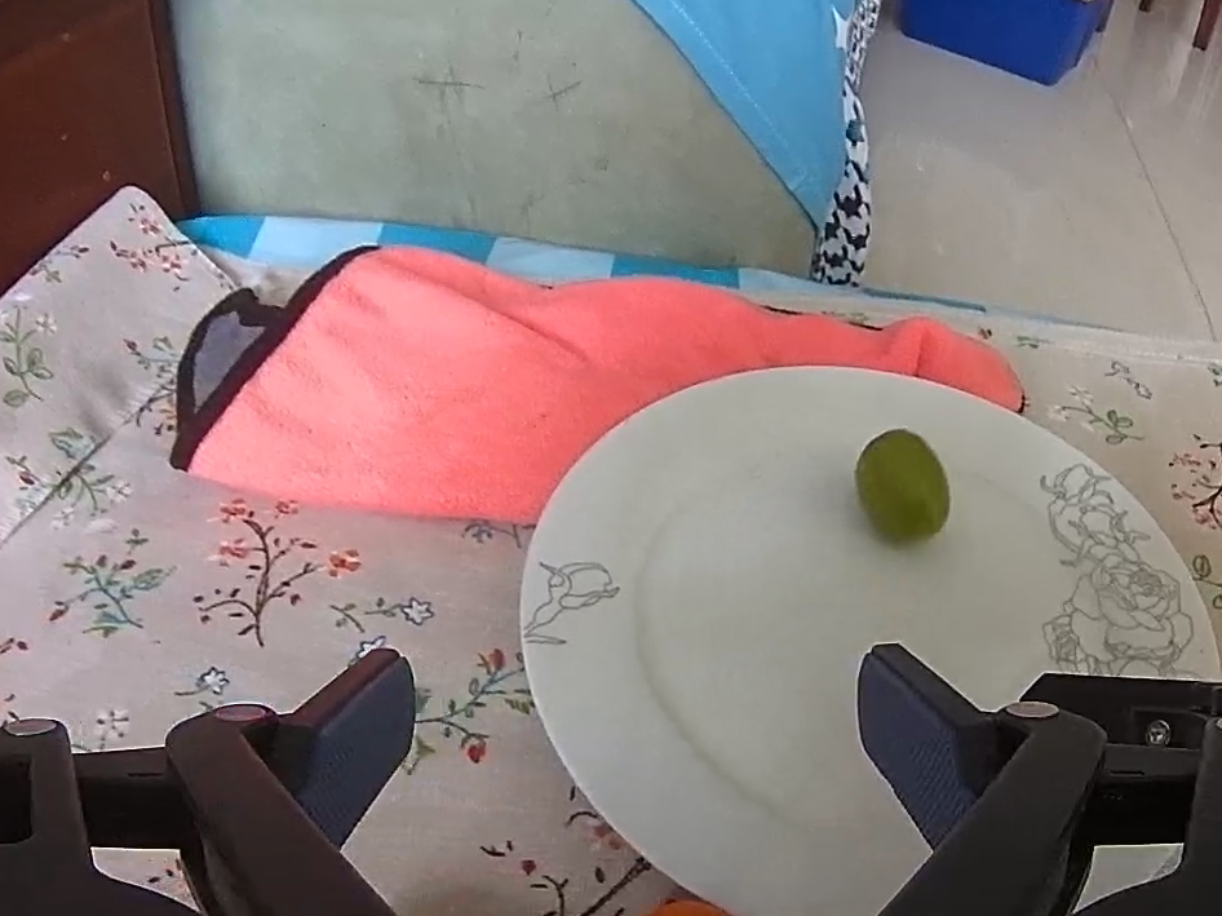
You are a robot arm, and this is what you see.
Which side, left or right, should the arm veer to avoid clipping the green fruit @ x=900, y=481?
Left.
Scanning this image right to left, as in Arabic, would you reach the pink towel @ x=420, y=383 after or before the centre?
After.
